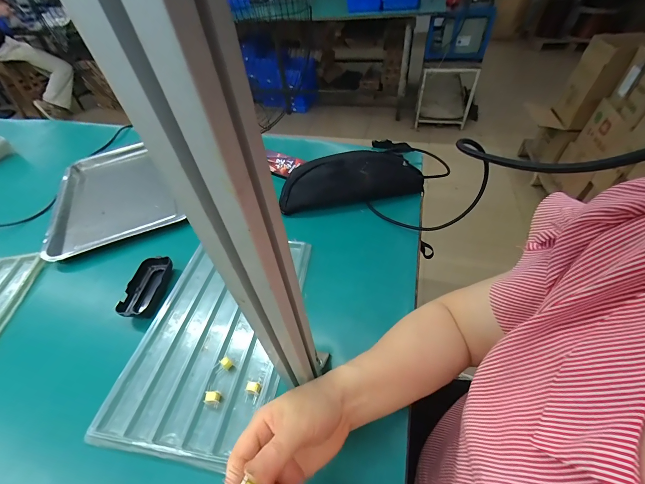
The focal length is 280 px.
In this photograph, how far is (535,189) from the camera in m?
1.643

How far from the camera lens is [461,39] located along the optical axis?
6.350 feet

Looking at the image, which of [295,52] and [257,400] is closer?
[257,400]

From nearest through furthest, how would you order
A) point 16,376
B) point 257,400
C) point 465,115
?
point 257,400 → point 16,376 → point 465,115

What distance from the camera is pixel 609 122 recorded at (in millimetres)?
1196

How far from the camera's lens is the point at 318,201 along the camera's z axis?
21.38 inches

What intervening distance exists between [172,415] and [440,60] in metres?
2.416

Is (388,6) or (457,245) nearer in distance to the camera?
(457,245)

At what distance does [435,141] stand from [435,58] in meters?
0.547

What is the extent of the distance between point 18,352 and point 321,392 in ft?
1.723

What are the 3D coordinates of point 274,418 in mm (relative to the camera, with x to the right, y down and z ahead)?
(-39, 145, 231)

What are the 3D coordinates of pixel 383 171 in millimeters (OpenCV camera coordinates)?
(114, -131, 523)

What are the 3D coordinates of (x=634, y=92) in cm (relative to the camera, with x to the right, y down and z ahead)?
(118.6, -56.8, 106.7)

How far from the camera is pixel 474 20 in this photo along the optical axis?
1781 millimetres

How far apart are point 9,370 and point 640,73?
2.111m

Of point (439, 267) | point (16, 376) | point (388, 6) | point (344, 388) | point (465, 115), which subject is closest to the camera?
point (344, 388)

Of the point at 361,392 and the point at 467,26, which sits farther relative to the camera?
the point at 467,26

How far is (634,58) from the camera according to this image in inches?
44.59

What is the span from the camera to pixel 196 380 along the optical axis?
365mm

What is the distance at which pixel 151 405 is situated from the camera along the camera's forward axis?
0.352 m

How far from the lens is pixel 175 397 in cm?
36.1

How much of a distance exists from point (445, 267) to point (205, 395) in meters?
1.241

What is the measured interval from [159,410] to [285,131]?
8.116 ft
